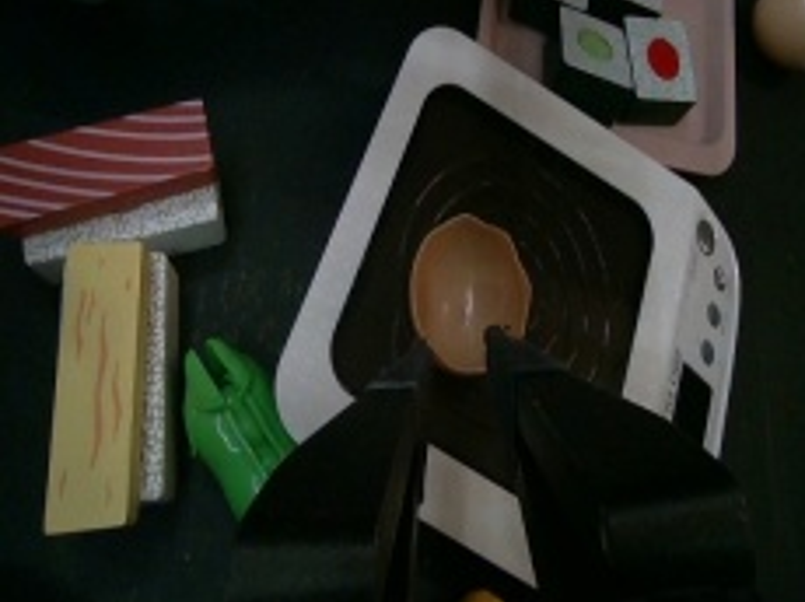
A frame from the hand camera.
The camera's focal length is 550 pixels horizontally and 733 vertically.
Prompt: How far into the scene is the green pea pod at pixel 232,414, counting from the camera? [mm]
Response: 187

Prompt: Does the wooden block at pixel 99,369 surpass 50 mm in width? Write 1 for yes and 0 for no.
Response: 0

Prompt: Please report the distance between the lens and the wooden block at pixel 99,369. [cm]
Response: 18.1

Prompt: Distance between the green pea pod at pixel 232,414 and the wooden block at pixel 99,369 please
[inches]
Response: 1.7

